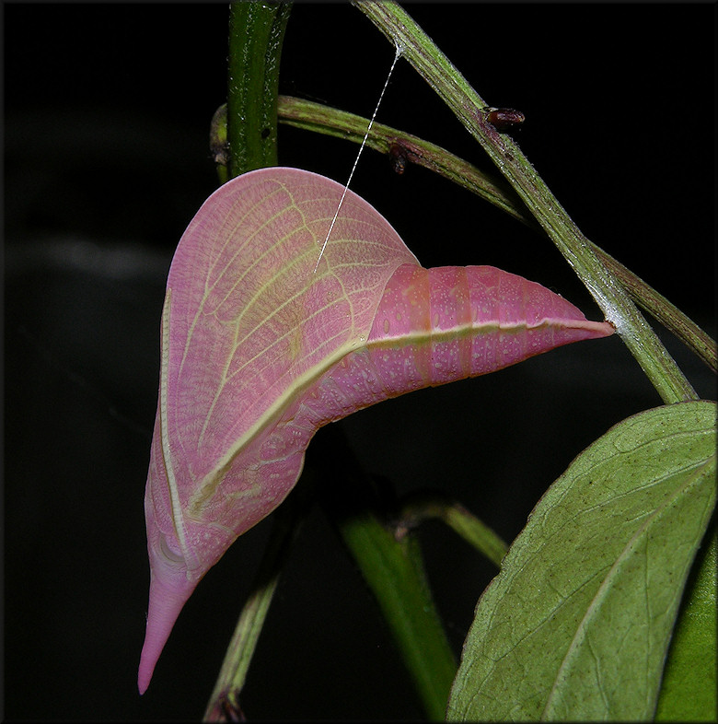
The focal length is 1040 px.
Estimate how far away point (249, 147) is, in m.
0.06
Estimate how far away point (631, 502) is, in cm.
5.3
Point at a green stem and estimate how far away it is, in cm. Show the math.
Location: (491, 195)
Opposite edges: (281, 96), (715, 346)
Size in pixels = √((715 − 281)² + (346 − 96)²) = 501 px
Physical size ≈ 2.9 cm
Depth = focal length × physical size ÷ size in pixels = 1040 × 2.9 ÷ 501 = 6.0 cm
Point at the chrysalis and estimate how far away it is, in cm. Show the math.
Location: (300, 356)
Opposite edges: (145, 496), (414, 256)
Size in pixels = √((414 − 145)² + (496 − 256)²) = 361 px
Physical size ≈ 2.0 cm
Depth = focal length × physical size ÷ size in pixels = 1040 × 2.0 ÷ 361 = 5.8 cm
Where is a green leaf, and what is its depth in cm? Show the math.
Location: (594, 578)
Opposite edges: (511, 717), (701, 402)
Size in pixels = √((701 − 511)² + (717 − 402)²) = 368 px
Physical size ≈ 1.8 cm
Depth = focal length × physical size ÷ size in pixels = 1040 × 1.8 ÷ 368 = 5.1 cm
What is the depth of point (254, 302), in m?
0.06
